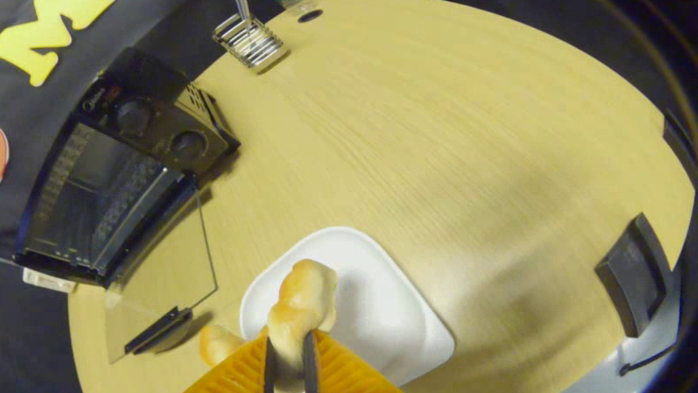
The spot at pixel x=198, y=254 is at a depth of 0.286 metres.
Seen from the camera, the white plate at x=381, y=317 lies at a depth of 0.185 metres.
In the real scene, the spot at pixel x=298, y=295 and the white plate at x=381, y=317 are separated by 0.081 metres, point to point.
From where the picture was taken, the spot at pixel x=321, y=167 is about 0.270 metres away.
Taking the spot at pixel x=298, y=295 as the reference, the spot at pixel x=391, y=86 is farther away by 0.148 metres.
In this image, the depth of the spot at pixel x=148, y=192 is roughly 0.291 metres.
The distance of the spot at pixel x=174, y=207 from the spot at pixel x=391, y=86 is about 0.303 metres.
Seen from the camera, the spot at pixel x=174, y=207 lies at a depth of 0.304 metres.
